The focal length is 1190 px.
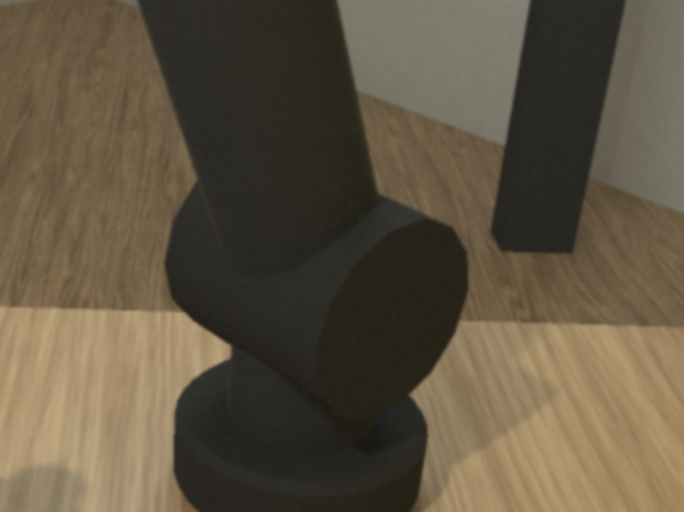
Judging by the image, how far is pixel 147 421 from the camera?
1.849 ft

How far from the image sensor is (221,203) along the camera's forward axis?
436 mm

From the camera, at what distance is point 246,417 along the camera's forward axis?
0.50 meters

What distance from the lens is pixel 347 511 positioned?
1.586ft

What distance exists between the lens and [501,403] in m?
0.61

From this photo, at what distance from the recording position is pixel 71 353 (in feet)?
2.00

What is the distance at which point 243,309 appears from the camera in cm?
46.3

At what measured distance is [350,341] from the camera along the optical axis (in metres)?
0.45

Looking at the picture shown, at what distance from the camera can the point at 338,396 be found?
1.502 feet
